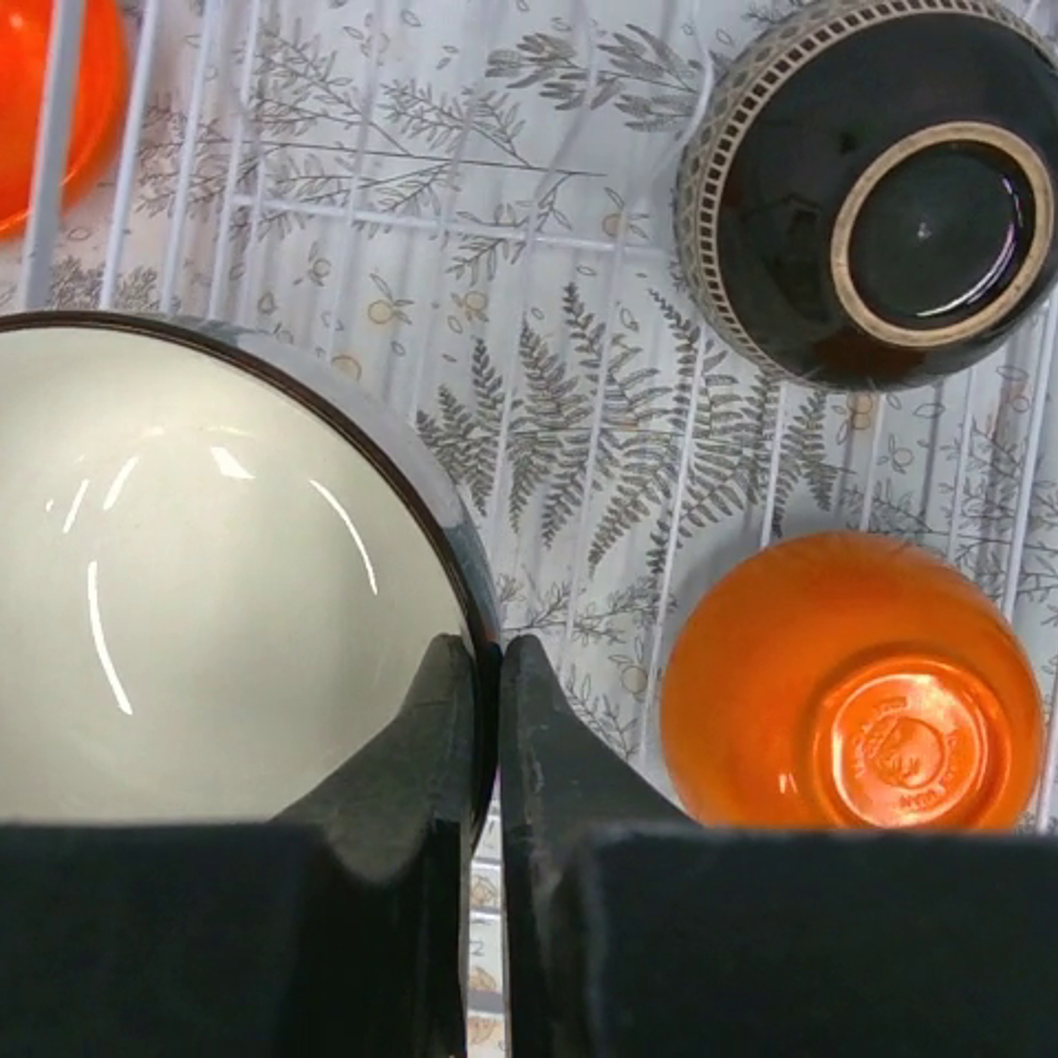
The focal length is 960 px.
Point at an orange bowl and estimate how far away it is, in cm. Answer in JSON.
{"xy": [851, 704], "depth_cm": 25.2}
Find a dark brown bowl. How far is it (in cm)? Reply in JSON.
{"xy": [884, 164], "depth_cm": 22.0}
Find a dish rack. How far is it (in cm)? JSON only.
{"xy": [391, 199], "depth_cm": 33.8}
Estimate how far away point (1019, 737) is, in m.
0.255
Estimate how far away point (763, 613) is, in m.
0.279
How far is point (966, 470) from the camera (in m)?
0.333
